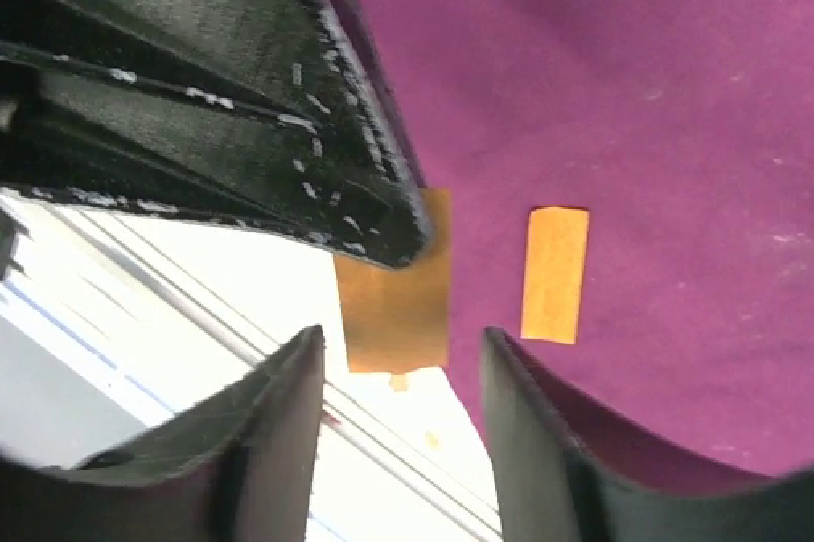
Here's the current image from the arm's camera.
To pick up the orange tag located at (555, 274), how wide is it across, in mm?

22

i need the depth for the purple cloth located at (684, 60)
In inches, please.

7.5

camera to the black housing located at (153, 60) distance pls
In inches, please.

3.5

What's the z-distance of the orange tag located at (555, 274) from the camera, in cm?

24.0

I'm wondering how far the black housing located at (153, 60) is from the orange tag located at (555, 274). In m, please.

0.180

